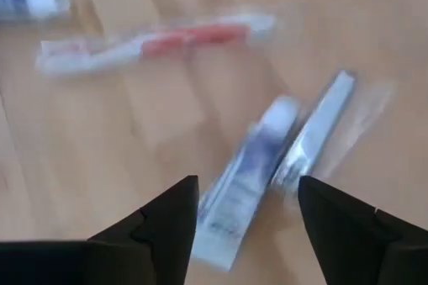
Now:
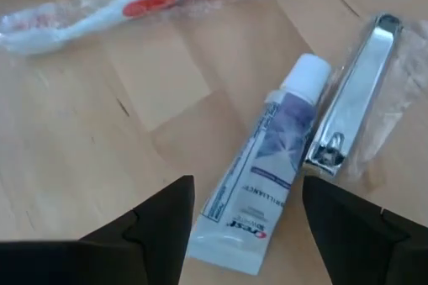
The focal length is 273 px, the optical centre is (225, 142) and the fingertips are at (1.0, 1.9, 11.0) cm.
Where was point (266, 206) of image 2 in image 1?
[240, 212]
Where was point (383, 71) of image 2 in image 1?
[340, 112]
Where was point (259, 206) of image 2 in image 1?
[235, 211]
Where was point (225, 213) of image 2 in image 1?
[209, 216]
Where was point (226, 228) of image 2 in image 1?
[209, 228]
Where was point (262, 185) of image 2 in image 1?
[239, 195]
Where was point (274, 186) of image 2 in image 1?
[248, 196]
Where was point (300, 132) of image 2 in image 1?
[271, 156]
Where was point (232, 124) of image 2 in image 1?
[219, 147]
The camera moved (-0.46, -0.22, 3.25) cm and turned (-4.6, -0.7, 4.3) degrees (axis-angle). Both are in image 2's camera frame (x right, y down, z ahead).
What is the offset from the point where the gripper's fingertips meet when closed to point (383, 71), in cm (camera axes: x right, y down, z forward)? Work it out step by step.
Same point in image 1: (340, 112)
Lens distortion: small
Corrected for the turn = (340, 112) rotated by (4.6, 0.7, -4.3) degrees = (342, 80)
Disparity in x = 342 − 383 = -41 px
Pixels from centre = 342 − 225 = 117 px
Depth = (focal length × move right − pixels from centre × move ahead) / disparity = (273 × (-0.46) − 117 × 3.25) / (-41) = (-125.58 − 380.25) / (-41) = -505.83 / (-41) = 12.3 cm
Right of the camera = (x − centre x) × depth / focal length = (383 − 225) × 12.3 / 273 = 7.1 cm
Down from the camera = (y − centre y) × depth / focal length = (71 − 142) × 12.3 / 273 = -3.2 cm
From the fingertips = (right, down, depth) − fingertips = (7.1, -3.2, 12.3) − (1.0, 1.9, 11.0) = (6.1, -5.1, 1.3) cm
Between the fingers? no
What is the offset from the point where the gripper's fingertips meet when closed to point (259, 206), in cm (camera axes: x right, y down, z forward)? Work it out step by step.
Same point in image 1: (235, 211)
Lens distortion: small
Corrected for the turn = (235, 211) rotated by (4.6, 0.7, -4.3) degrees = (242, 187)
Disparity in y = 187 − 206 = -19 px
Pixels from centre = 187 − 142 = 45 px
Depth = (focal length × move down − pixels from centre × move ahead) / disparity = (273 × (-0.22) − 45 × 3.25) / (-19) = (-60.06 − 146.25) / (-19) = -206.31 / (-19) = 10.9 cm
Right of the camera = (x − centre x) × depth / focal length = (259 − 225) × 10.9 / 273 = 1.4 cm
Down from the camera = (y − centre y) × depth / focal length = (206 − 142) × 10.9 / 273 = 2.6 cm
From the fingertips = (right, down, depth) − fingertips = (1.4, 2.6, 10.9) − (1.0, 1.9, 11.0) = (0.4, 0.7, -0.1) cm
Between the fingers? yes
